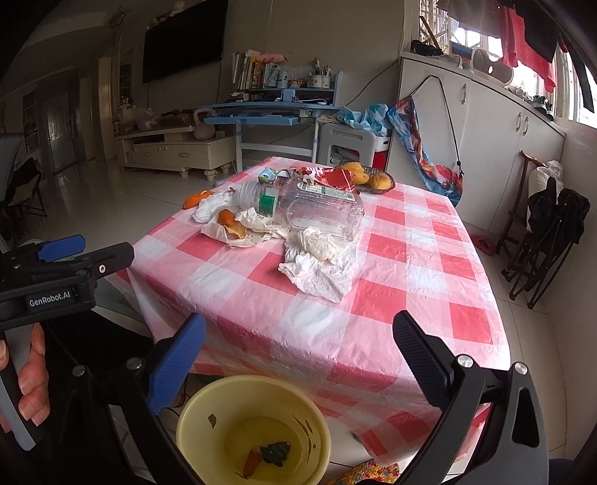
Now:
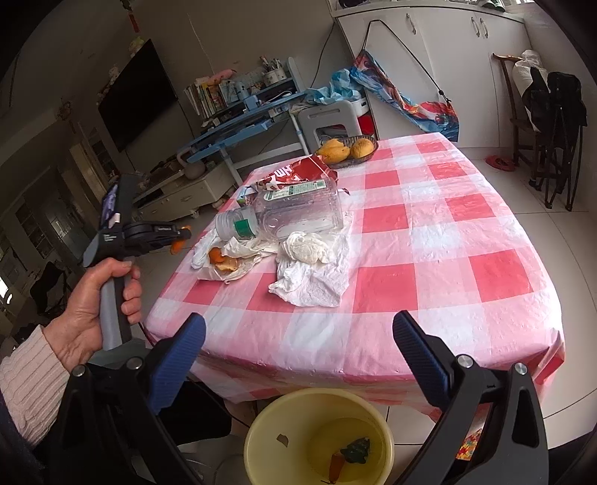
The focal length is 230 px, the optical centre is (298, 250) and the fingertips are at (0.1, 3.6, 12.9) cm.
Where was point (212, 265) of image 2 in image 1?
[221, 225]
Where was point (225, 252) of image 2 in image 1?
[240, 218]
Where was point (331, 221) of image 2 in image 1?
[342, 231]
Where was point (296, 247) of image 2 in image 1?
[312, 240]
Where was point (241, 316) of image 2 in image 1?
[241, 282]
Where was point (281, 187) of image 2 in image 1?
[315, 183]
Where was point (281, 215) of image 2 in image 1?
[306, 207]
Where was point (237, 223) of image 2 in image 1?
[262, 196]
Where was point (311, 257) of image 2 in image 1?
[323, 254]
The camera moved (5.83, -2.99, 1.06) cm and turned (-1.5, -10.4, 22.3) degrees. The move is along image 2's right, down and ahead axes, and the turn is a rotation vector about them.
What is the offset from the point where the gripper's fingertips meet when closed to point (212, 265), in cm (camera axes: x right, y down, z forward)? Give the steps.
Match in image 1: (221, 225)
Lens distortion: small
Without the rotation = (221, 225) rotated by (1.5, 10.4, -22.3) degrees = (260, 242)
Disparity in x = 260 - 212 = 48 px
Pixels from centre = 260 - 298 = -38 px
Depth = (focal length * move right - pixels from centre * move ahead) / disparity = (230 * 5.83 - (-38) * 1.06) / 48 = (1340.9 - (-40.28)) / 48 = 1381.18 / 48 = 28.8 cm
Right of the camera ~ -11.3 cm
Down from the camera ~ 2.0 cm
Offset = (right, down, depth) - fingertips = (-11.3, 2.0, 28.8) - (0.1, 3.6, 12.9) = (-11.4, -1.6, 15.9) cm
Between the fingers? no
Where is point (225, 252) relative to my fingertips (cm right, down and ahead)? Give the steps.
Match in image 1: (240, 218)
Lens distortion: small
Without the rotation = (240, 218) rotated by (1.5, 10.4, -22.3) degrees = (273, 229)
Disparity in x = 273 - 225 = 48 px
Pixels from centre = 273 - 298 = -25 px
Depth = (focal length * move right - pixels from centre * move ahead) / disparity = (230 * 5.83 - (-25) * 1.06) / 48 = (1340.9 - (-26.5)) / 48 = 1367.4 / 48 = 28.5 cm
Right of the camera ~ -9.3 cm
Down from the camera ~ 0.2 cm
Offset = (right, down, depth) - fingertips = (-9.3, 0.2, 28.5) - (0.1, 3.6, 12.9) = (-9.4, -3.4, 15.6) cm
Between the fingers? no
